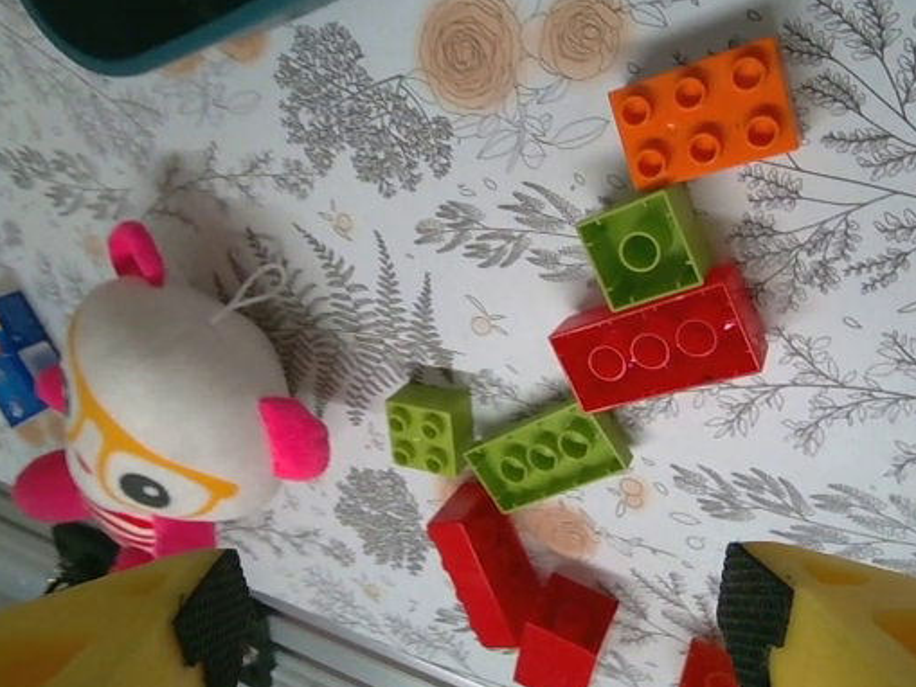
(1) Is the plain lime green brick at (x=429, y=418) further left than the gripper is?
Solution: Yes.
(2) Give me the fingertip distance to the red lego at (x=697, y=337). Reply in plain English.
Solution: Distance from the fingertips to the red lego at (x=697, y=337): 14.8 cm.
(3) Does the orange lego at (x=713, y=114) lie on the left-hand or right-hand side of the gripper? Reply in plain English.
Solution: The side of the gripper that the orange lego at (x=713, y=114) is on is the right.
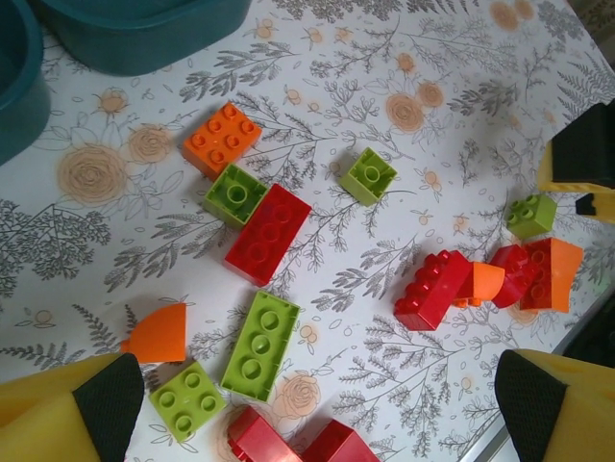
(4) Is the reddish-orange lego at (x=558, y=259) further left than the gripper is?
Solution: No.
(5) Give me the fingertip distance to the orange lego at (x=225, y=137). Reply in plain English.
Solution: Distance from the fingertips to the orange lego at (x=225, y=137): 20.1 cm.
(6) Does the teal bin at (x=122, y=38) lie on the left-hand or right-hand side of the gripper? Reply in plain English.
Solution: The side of the gripper that the teal bin at (x=122, y=38) is on is the left.
